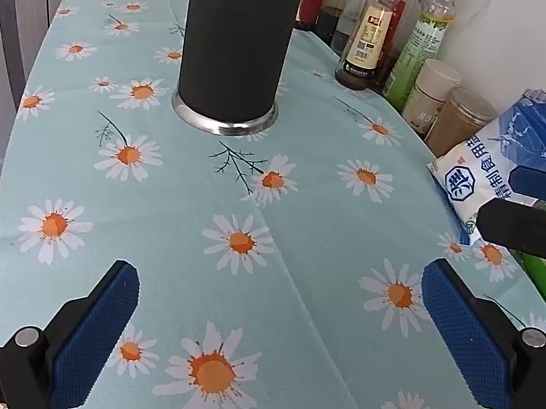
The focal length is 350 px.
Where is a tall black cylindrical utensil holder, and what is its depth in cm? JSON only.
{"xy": [236, 44], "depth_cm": 29.8}
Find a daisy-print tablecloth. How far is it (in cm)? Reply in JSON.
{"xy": [178, 241], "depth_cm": 25.0}
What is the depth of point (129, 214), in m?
0.26
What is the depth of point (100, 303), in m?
0.08
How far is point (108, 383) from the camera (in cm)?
16.1
